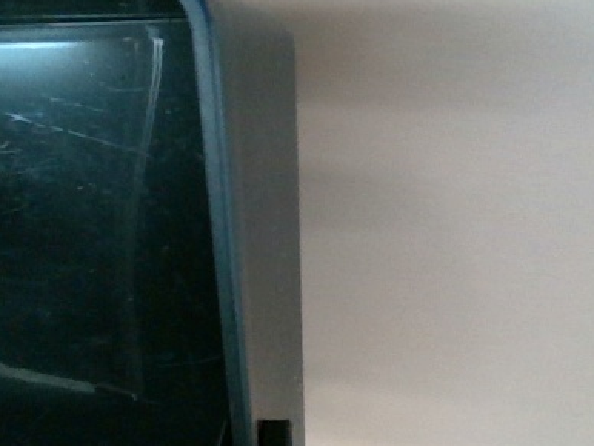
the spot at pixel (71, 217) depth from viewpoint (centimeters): 24.9
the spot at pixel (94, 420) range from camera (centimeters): 27.1
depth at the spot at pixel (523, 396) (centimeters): 34.2
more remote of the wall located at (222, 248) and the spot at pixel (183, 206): spot at pixel (183, 206)
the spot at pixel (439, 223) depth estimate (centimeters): 30.8
